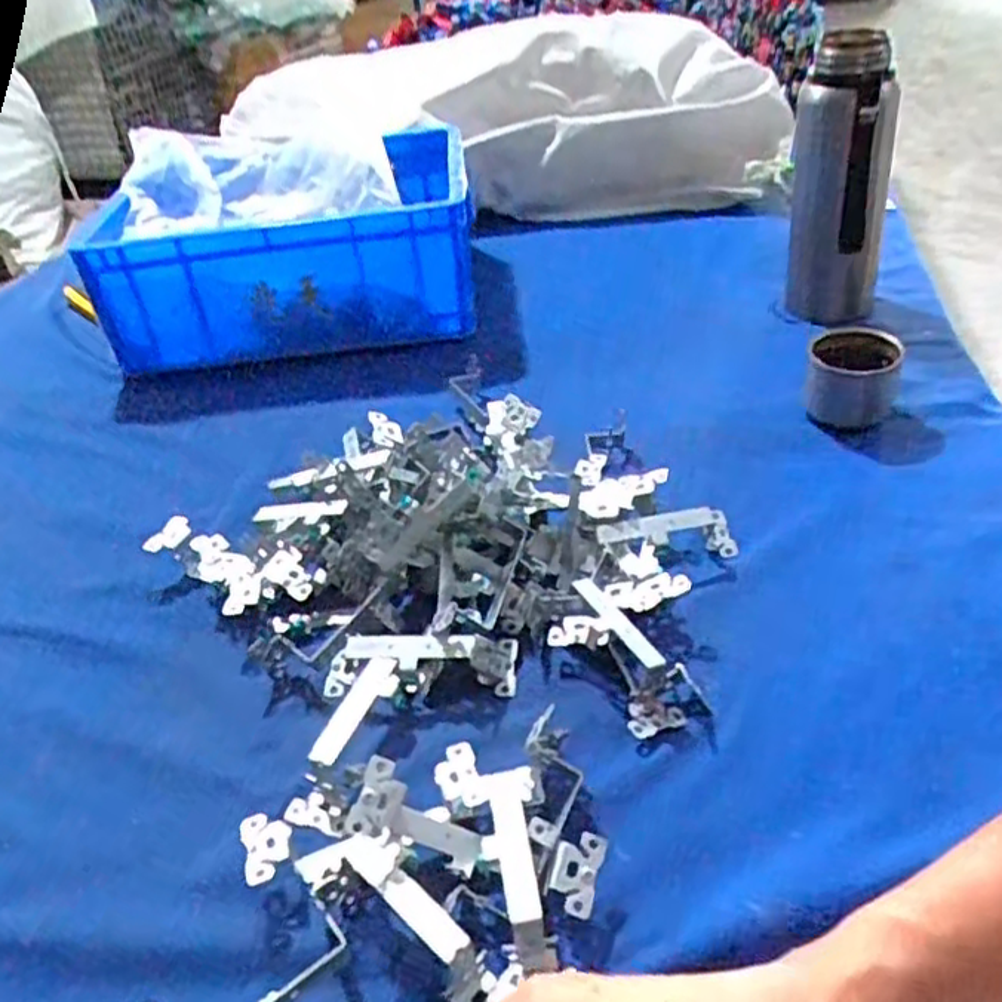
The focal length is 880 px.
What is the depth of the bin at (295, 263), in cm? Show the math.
Opposite edges: (75, 268), (472, 212)
Physical span ~ 37.1 cm
Span in the image = sqrt((472 - 75)**2 + (268 - 212)**2) = 401 px
Distance from the camera = focal length * physical span / span in the image = 880 * 37.1 / 401 = 81.4 cm
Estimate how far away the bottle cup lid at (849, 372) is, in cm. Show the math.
Opposite edges: (855, 326), (855, 432)
Physical span ~ 7.7 cm
Span in the image = 432 - 326 = 106 px
Distance from the camera = focal length * physical span / span in the image = 880 * 7.7 / 106 = 63.9 cm
